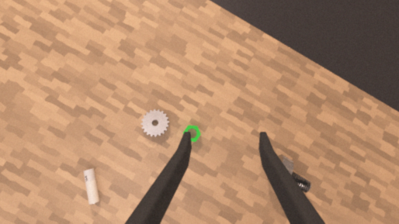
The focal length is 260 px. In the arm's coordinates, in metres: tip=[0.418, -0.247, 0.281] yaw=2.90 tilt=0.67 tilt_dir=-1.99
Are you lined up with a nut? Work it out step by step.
Nut: pixel (197, 132)
Spot straight below the gripper: (202, 137)
Gap right in the picture ~ -0.008 m
Gap up in the picture ~ 0.009 m
Picture right, in the arm's axes = (cos(yaw), sin(yaw)) = (cos(2.90), sin(2.90)) = (-0.971, 0.239)
Picture up, in the arm's axes = (-sin(yaw), cos(yaw)) = (-0.239, -0.971)
Move = gap right * picture right + gap up * picture up = -0.008 * (-0.971, 0.239) + 0.009 * (-0.239, -0.971) = (0.006, -0.011) m
Goal = tip + move = (0.418, -0.247) + (0.006, -0.011) = (0.424, -0.258) m
Distance to move = sqrt(0.006**2 + (-0.011)**2) = 0.013 m
Lined up (within 0.02 m)? 0.013 < 0.02, so yes
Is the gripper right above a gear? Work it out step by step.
Gear: pixel (150, 121)
Spot straight below the gripper: (202, 137)
Gap right in the picture ~ -0.085 m
Gap up in the picture ~ 0.026 m
Picture right, in the arm's axes = (cos(yaw), sin(yaw)) = (cos(2.90), sin(2.90)) = (-0.971, 0.239)
Picture up, in the arm's axes = (-sin(yaw), cos(yaw)) = (-0.239, -0.971)
Move = gap right * picture right + gap up * picture up = -0.085 * (-0.971, 0.239) + 0.026 * (-0.239, -0.971) = (0.076, -0.046) m
Goal = tip + move = (0.418, -0.247) + (0.076, -0.046) = (0.494, -0.293) m
Distance to move = sqrt(0.076**2 + (-0.046)**2) = 0.089 m
Lined up (within 0.02 m)? 0.089 >= 0.02, so no
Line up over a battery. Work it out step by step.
Battery: pixel (91, 186)
Spot straight below the gripper: (202, 137)
Gap right in the picture ~ -0.166 m
Gap up in the picture ~ -0.072 m
Picture right, in the arm's axes = (cos(yaw), sin(yaw)) = (cos(2.90), sin(2.90)) = (-0.971, 0.239)
Picture up, in the arm's axes = (-sin(yaw), cos(yaw)) = (-0.239, -0.971)
Move = gap right * picture right + gap up * picture up = -0.166 * (-0.971, 0.239) + (-0.072) * (-0.239, -0.971) = (0.178, 0.030) m
Goal = tip + move = (0.418, -0.247) + (0.178, 0.030) = (0.596, -0.217) m
Distance to move = sqrt(0.178**2 + 0.030**2) = 0.181 m
Lined up before the move (within 0.02 m)? 0.181 >= 0.02, so no
